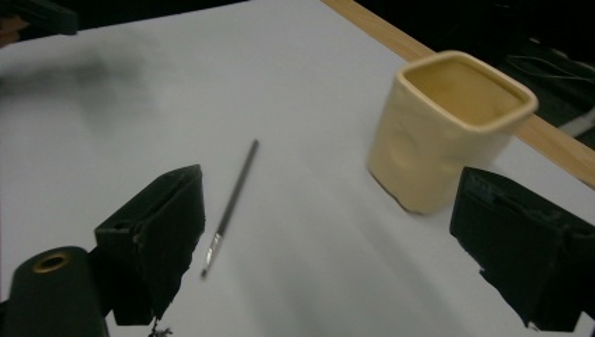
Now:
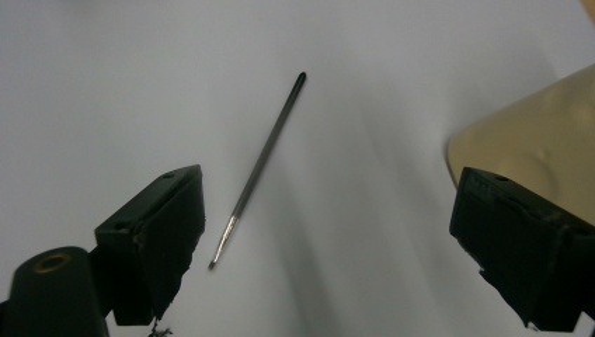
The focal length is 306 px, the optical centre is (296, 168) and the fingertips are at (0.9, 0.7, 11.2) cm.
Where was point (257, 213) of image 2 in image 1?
[237, 234]
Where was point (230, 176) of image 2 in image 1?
[212, 204]
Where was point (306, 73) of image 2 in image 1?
[258, 140]
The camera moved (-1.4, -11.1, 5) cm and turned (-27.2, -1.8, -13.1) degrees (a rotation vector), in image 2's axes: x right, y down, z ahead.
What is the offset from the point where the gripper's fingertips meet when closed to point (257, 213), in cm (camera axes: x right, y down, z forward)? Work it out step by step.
Match in image 1: (237, 234)
Lens distortion: small
With the camera's turn undone = (237, 234) rotated by (27.2, 1.8, 13.1) degrees = (249, 73)
Disparity in y = 73 − 213 = -140 px
Pixels from centre = 73 − 168 = -95 px
Depth = (focal length × move down − pixels from centre × move ahead) / disparity = (306 × (-11.1) − (-95) × 5) / (-140) = (-3396.6 − (-475)) / (-140) = -2921.6 / (-140) = 20.9 cm
Right of the camera = (x − centre x) × depth / focal length = (257 − 296) × 20.9 / 306 = -2.7 cm
Down from the camera = (y − centre y) × depth / focal length = (213 − 168) × 20.9 / 306 = 3.1 cm
From the fingertips = (right, down, depth) − fingertips = (-2.7, 3.1, 20.9) − (0.9, 0.7, 11.2) = (-3.6, 2.4, 9.7) cm
If I closed now, would that point be between the fingertips? no
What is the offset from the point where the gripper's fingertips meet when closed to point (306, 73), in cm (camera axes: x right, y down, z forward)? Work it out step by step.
Match in image 1: (258, 140)
Lens distortion: small
With the camera's turn undone = (258, 140) rotated by (27.2, 1.8, 13.1) degrees = (289, -34)
Disparity in y = -34 − 73 = -107 px
Pixels from centre = -34 − 168 = -202 px
Depth = (focal length × move down − pixels from centre × move ahead) / disparity = (306 × (-11.1) − (-202) × 5) / (-107) = (-3396.6 − (-1010)) / (-107) = -2386.6 / (-107) = 22.3 cm
Right of the camera = (x − centre x) × depth / focal length = (306 − 296) × 22.3 / 306 = 0.7 cm
Down from the camera = (y − centre y) × depth / focal length = (73 − 168) × 22.3 / 306 = -6.9 cm
From the fingertips = (right, down, depth) − fingertips = (0.7, -6.9, 22.3) − (0.9, 0.7, 11.2) = (-0.2, -7.6, 11.1) cm
If I closed now, would that point be between the fingertips? no
